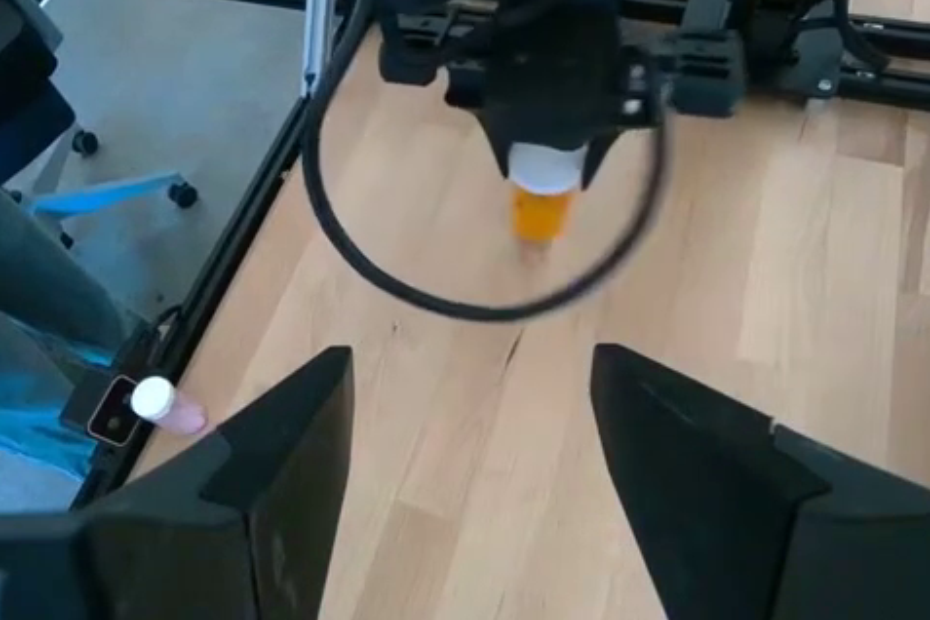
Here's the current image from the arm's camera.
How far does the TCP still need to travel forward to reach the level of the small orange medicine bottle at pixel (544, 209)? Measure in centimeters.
About 33.6 centimeters

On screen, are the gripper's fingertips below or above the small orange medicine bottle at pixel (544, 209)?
Below

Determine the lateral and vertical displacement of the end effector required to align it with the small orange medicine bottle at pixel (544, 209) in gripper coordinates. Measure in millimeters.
72 millimeters to the right, then 68 millimeters down

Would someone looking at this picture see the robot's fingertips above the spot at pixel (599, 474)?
Yes

